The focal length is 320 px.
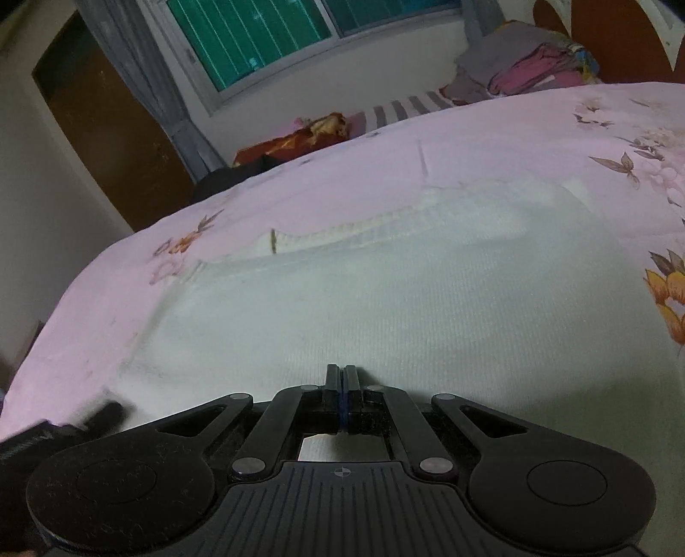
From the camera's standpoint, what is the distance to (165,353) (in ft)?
0.792

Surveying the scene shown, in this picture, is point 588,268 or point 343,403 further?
point 588,268

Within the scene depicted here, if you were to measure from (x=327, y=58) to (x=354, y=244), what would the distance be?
1.701m

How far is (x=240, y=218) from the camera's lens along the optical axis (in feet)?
1.231

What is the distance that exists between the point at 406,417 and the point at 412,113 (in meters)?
1.468

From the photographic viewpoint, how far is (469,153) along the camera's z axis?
27.4cm

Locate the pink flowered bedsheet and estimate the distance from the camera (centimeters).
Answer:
(492, 128), 29.6 centimeters

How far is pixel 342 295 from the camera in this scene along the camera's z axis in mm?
208

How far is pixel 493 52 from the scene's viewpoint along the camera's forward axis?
94.0cm

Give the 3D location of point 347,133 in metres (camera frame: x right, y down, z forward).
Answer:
(0.024, -0.724, 1.262)

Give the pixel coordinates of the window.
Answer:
[266,38]

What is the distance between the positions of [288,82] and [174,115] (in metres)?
0.708

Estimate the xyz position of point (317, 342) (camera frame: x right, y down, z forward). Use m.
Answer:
(-0.015, 0.026, 0.188)

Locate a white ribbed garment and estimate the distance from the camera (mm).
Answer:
[407, 300], 184 mm

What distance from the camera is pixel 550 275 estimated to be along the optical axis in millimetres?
151

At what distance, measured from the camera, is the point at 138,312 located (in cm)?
32.8

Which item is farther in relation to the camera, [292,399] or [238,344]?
[238,344]

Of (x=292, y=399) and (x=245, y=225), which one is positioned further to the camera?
(x=245, y=225)

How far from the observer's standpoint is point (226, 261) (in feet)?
1.021

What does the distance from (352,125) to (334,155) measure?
1.197 meters

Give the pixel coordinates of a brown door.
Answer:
(107, 128)
